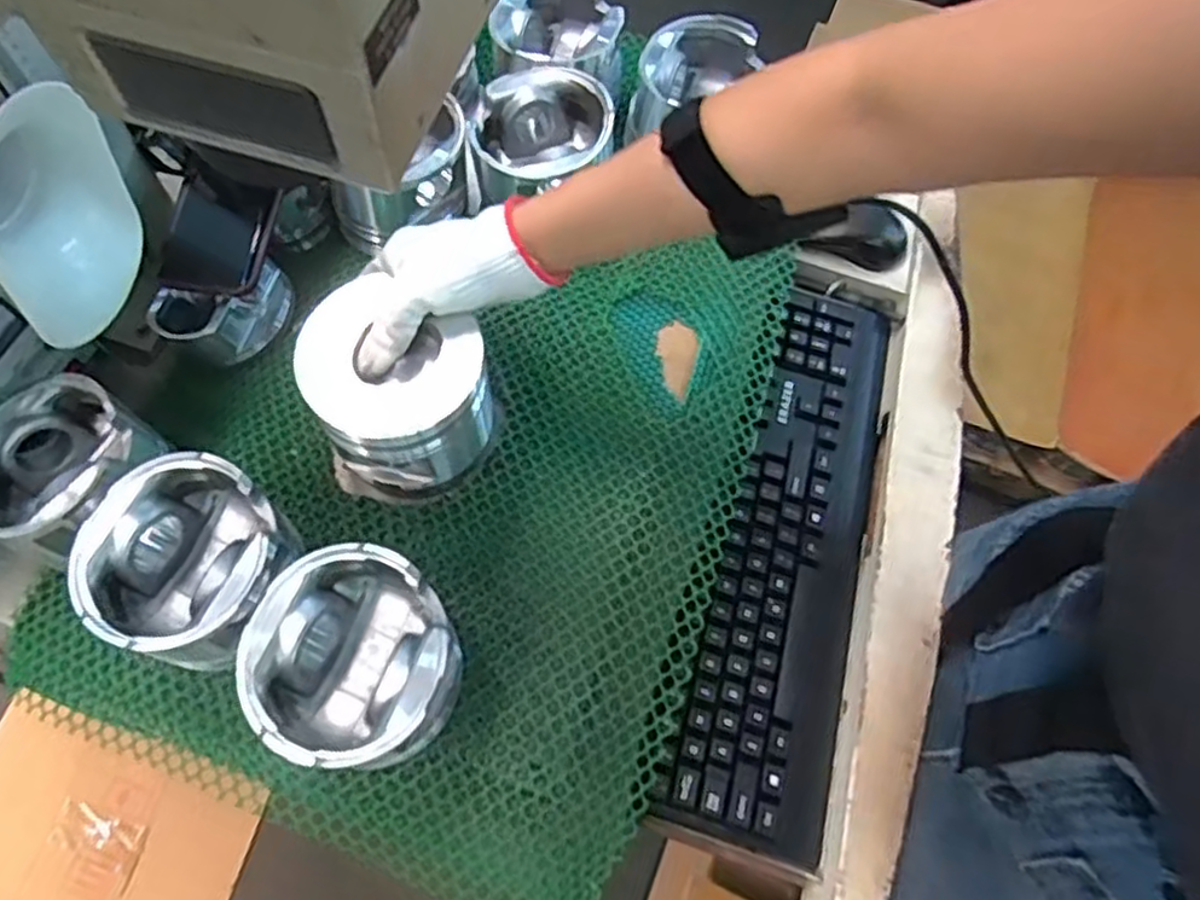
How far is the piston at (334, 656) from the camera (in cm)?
48.1
